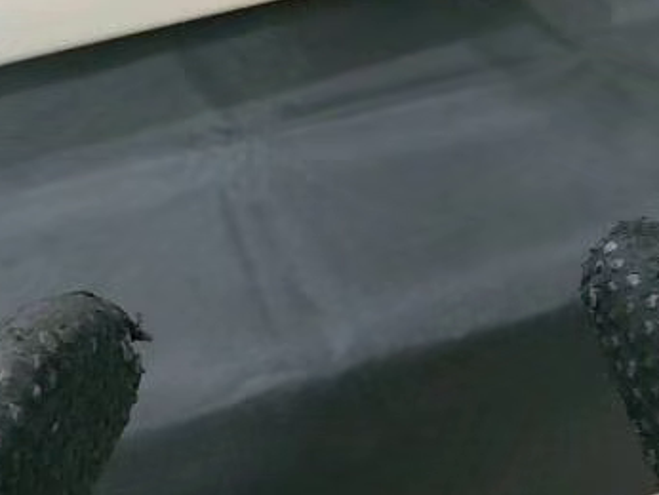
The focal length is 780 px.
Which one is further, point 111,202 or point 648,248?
point 111,202

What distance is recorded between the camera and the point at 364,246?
0.680 feet

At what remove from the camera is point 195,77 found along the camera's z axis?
0.250m

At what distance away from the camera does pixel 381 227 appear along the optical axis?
21.2 cm

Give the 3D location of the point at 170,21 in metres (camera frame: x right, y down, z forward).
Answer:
(-0.054, -0.077, 0.262)

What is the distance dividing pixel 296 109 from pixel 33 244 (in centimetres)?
8.9

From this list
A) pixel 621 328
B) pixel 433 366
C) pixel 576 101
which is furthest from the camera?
pixel 576 101

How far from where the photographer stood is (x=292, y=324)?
0.190 metres

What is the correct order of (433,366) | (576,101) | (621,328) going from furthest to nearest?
(576,101), (433,366), (621,328)

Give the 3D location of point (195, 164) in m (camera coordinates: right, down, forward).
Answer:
(-0.039, -0.024, 0.224)

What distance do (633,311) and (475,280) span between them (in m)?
0.114

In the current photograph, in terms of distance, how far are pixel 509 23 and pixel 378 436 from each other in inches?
6.51

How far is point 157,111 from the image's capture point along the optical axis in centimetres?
23.9

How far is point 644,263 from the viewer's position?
0.090 metres

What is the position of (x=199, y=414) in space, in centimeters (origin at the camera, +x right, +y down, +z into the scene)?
(-3.0, 3.8, 17.5)

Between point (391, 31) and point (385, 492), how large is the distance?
0.157 meters

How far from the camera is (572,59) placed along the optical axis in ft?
0.886

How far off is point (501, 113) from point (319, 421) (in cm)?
12.0

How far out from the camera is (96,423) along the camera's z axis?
87 mm

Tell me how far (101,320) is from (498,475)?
0.157m

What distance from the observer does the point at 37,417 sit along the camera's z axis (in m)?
0.072

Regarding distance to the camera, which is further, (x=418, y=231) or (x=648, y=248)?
(x=418, y=231)

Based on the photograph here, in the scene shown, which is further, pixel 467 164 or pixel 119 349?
pixel 467 164
